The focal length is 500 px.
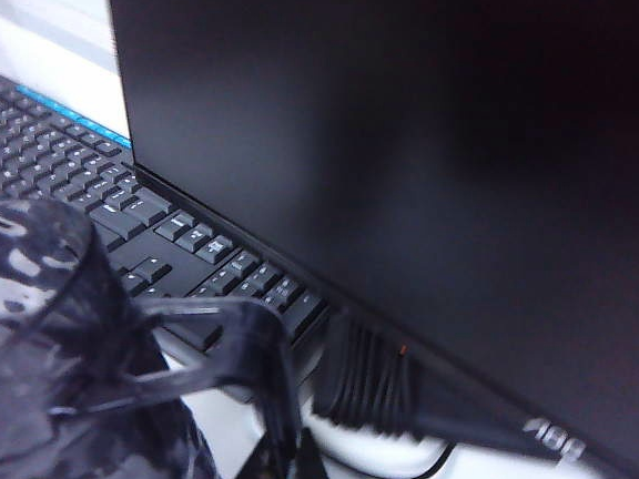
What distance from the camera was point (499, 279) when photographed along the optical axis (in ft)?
0.625

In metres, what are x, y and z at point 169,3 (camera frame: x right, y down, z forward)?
(-0.065, -0.101, 0.221)

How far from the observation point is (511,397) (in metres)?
0.220

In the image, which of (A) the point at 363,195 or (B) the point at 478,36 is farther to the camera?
(A) the point at 363,195

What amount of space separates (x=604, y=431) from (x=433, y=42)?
0.537 ft

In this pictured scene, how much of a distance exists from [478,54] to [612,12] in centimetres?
3.7

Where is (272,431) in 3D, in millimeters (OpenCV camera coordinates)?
(-8, 35, 91)

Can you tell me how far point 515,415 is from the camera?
221mm

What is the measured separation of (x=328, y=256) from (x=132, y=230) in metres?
0.183

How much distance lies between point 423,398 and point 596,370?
122mm

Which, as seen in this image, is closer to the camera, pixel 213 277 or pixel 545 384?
pixel 545 384

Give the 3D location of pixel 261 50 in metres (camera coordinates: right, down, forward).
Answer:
(-0.023, -0.076, 0.204)

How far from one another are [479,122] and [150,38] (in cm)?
16.2

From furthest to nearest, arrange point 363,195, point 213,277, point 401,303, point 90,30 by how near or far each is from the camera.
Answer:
point 90,30, point 213,277, point 401,303, point 363,195

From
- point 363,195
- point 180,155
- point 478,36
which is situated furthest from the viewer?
point 180,155

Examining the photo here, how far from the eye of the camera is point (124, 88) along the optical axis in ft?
0.908

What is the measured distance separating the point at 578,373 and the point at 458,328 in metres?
0.049

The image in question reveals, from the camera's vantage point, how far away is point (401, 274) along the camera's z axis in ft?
0.729

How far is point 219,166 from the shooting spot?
10.30 inches

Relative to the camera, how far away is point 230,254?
14.22 inches

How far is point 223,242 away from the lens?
1.205 feet

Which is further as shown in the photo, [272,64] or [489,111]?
[272,64]

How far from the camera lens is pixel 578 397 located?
7.76 inches
